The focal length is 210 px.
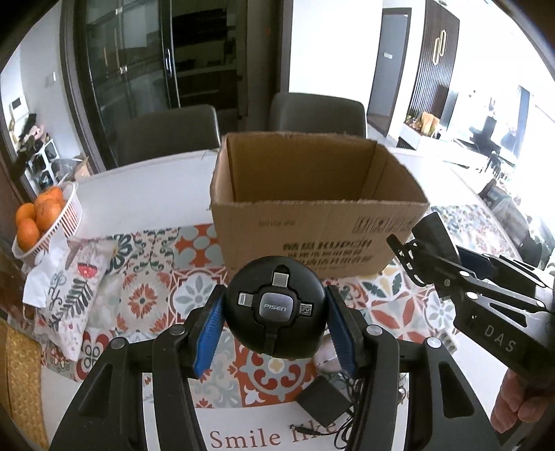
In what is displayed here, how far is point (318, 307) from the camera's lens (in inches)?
3.87

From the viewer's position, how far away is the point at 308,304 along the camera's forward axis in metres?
0.098

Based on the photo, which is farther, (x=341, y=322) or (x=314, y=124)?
(x=314, y=124)

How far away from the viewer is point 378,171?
289 mm

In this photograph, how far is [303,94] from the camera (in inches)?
25.12

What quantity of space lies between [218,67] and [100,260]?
10.077 ft

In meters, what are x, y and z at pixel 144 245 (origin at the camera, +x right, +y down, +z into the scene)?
(-0.229, 0.017, 0.324)

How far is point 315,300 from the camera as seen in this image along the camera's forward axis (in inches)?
3.91

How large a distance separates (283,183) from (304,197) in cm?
4.6

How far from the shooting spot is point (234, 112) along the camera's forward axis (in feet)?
9.022

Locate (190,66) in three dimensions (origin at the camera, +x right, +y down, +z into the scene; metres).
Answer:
(-1.231, -2.461, 2.193)

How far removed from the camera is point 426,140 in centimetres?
181.9

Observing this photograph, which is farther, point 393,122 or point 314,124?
point 393,122

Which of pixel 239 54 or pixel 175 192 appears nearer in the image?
pixel 175 192

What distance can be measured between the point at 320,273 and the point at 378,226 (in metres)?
0.107

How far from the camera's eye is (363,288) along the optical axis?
28.6 cm

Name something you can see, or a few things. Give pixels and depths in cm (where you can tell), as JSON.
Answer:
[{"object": "round black cable hub", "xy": [276, 311]}, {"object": "open cardboard box", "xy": [312, 226], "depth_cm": 19.9}]

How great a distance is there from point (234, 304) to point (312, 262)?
166 millimetres
